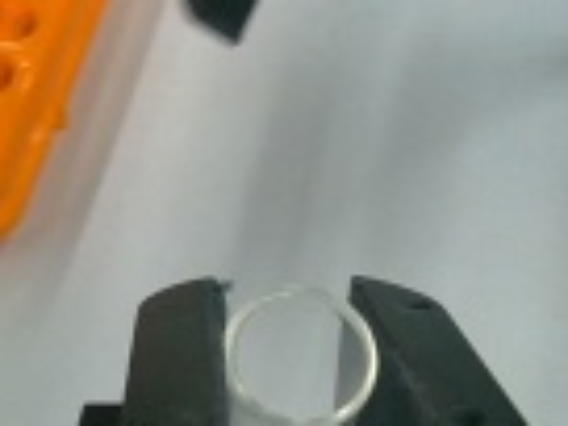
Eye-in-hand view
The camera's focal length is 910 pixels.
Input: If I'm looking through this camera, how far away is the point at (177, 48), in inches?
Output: About 14.0 inches
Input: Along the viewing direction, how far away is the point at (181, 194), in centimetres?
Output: About 32.2 centimetres
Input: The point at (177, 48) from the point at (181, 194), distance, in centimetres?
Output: About 6.6 centimetres
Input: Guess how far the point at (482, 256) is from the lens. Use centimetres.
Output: About 32.9 centimetres
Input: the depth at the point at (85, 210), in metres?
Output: About 0.312 metres
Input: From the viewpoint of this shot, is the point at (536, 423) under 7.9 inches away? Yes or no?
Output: No
